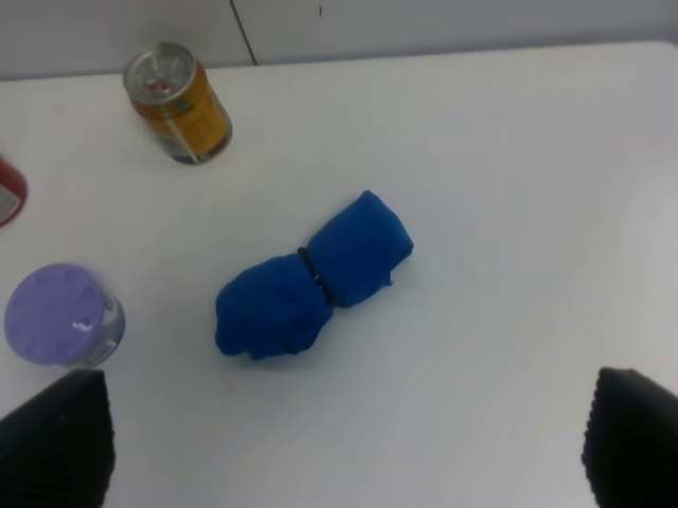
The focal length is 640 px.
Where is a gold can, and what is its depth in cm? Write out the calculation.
Position in the image: (177, 103)
Edge pixels: (142, 53), (218, 154)
Apparent span = sqrt((218 - 142)**2 + (154 - 53)**2) = 126 px
Physical span ~ 10.2 cm
Distance = focal length * physical span / apparent span = 640 * 10.2 / 126 = 51.8 cm
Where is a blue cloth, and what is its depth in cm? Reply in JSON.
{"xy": [315, 275], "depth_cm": 47.0}
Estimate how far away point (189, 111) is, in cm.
50.9
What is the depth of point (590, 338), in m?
0.464
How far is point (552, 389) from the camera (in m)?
0.454
